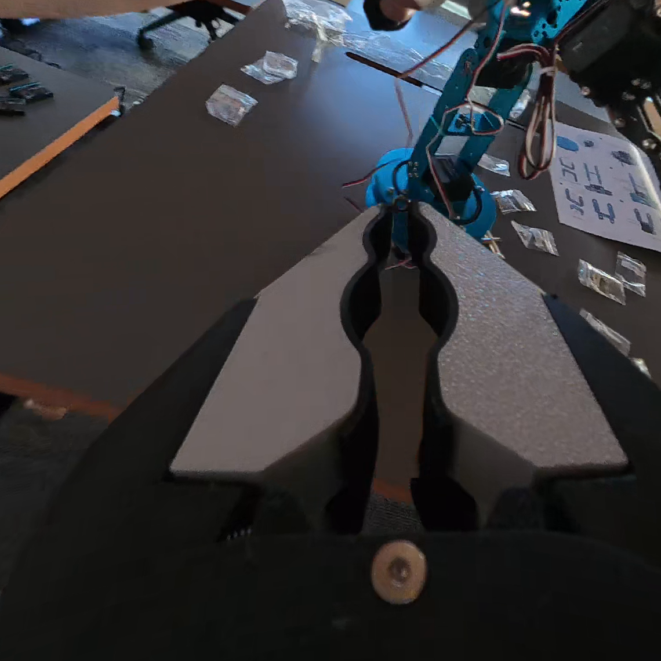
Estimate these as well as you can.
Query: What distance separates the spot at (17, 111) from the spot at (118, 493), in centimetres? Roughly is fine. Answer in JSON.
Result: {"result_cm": 110}
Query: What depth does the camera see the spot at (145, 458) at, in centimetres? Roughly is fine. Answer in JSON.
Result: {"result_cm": 8}
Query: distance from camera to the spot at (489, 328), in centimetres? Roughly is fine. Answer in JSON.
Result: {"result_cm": 9}
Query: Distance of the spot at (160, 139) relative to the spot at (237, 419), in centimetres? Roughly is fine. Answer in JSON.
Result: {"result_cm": 46}
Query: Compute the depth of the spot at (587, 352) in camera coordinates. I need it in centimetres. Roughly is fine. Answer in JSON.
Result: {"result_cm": 8}
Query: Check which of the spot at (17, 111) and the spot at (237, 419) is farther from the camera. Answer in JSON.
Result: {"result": "spot at (17, 111)"}
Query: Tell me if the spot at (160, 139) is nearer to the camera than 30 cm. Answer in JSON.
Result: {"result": false}
